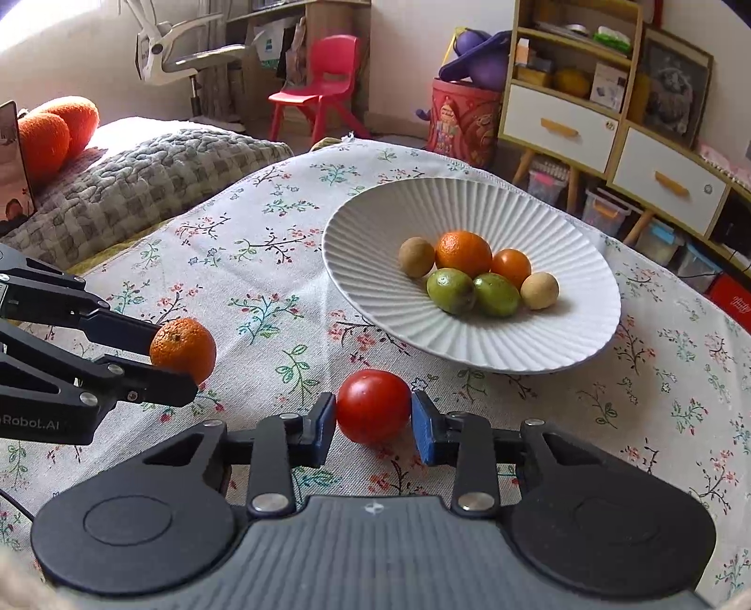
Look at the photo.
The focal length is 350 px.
Which is at a greater distance from the camera, the orange seen at [183, 346] or the green fruit seen at [449, 286]? -> the green fruit
The red tomato seen at [374, 401] or the white ribbed plate: which one is farther away from the camera? -> the white ribbed plate
Would a ruler show the green fruit seen at [449, 286] as wider than 4 cm? -> no
